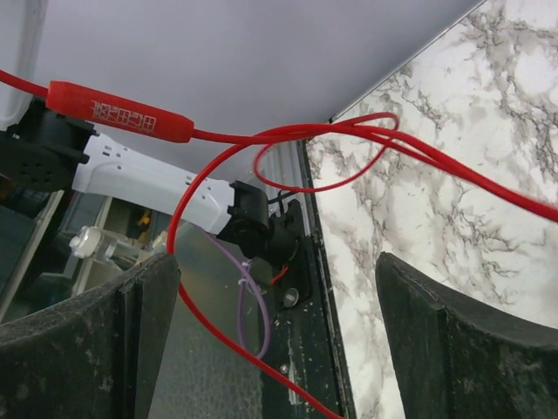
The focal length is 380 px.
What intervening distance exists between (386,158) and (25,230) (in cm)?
217.7

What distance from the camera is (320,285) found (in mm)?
547

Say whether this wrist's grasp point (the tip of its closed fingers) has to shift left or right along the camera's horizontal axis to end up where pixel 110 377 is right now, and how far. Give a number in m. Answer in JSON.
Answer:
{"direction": "left", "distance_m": 0.041}

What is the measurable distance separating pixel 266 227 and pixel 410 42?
1.429 ft

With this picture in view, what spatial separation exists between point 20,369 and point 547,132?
0.497 meters

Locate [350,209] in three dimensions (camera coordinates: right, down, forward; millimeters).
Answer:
(110, -1, 578)

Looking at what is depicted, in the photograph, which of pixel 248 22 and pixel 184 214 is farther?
pixel 248 22

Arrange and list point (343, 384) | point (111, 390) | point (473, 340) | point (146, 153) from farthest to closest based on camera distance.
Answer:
point (146, 153), point (343, 384), point (111, 390), point (473, 340)

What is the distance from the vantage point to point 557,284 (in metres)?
0.335

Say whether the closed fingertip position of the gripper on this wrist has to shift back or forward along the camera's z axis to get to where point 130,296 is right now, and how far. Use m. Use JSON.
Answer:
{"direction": "back", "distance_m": 0.044}

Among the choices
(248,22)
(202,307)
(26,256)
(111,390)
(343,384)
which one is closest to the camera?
(111,390)

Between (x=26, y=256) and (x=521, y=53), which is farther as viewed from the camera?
(x=26, y=256)

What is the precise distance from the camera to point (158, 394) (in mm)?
716

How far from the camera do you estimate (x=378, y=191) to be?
0.552m

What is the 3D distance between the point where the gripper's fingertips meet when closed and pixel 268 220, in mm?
423

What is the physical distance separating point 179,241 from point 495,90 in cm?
76.4

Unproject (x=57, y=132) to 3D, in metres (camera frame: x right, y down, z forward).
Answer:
(-0.243, -0.085, 0.418)

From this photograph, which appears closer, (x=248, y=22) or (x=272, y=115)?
(x=248, y=22)

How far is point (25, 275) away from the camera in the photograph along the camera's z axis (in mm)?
1984

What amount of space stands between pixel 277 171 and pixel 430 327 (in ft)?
2.304

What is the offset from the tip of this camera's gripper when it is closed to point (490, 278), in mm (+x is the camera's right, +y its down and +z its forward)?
(219, 51, 232)

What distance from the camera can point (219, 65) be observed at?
0.694 meters

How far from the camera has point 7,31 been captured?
0.332 m

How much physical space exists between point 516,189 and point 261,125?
511 millimetres

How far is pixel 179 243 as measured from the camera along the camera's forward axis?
96.4 centimetres

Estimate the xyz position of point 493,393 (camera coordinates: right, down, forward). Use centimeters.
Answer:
(3.6, 3.1, 6.2)

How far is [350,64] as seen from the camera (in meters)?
0.700
